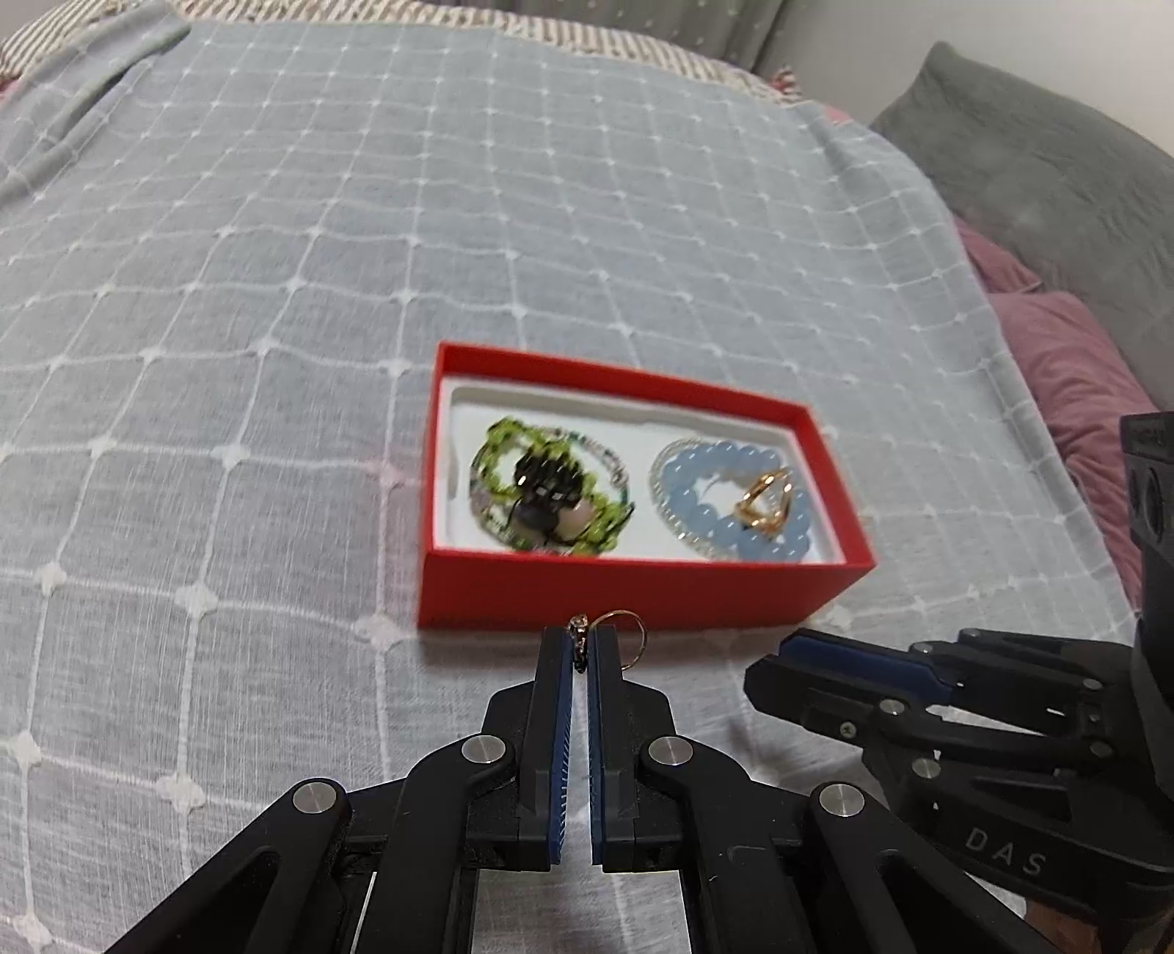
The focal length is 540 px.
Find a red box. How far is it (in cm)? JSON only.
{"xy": [467, 588], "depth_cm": 16.4}
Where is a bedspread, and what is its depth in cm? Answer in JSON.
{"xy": [250, 227], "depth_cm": 30.1}
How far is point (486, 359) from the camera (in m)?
0.203
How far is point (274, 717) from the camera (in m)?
0.144
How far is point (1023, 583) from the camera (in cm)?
32.0
